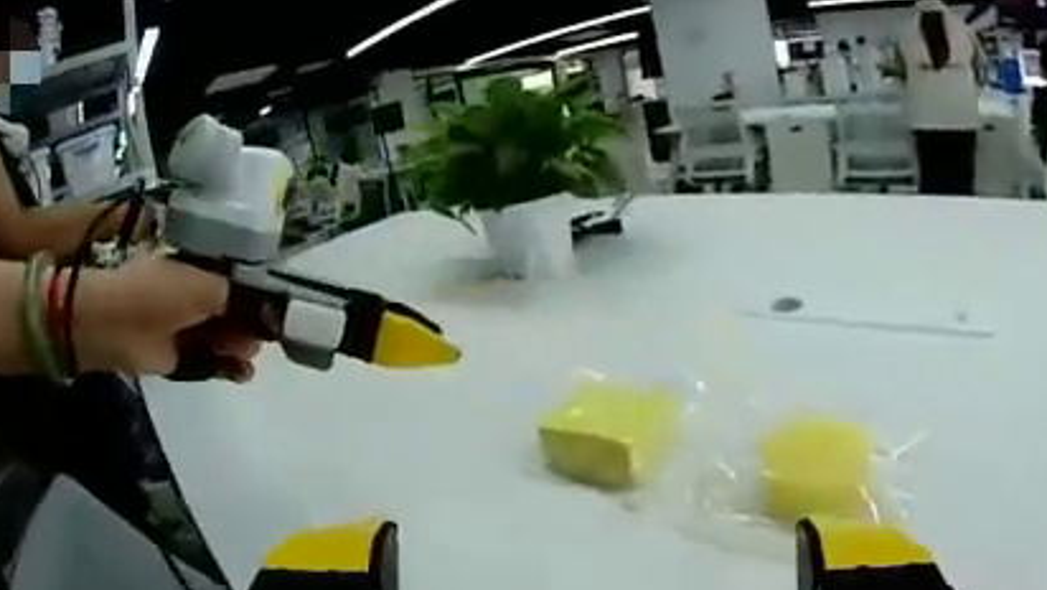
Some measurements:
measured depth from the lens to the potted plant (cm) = 78
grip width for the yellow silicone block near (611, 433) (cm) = 10
